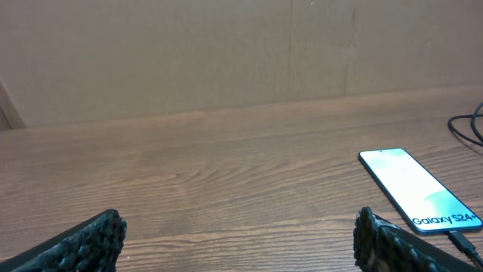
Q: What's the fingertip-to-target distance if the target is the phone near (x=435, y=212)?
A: 0.303 metres.
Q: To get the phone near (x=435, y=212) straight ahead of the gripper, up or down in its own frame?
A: Down.
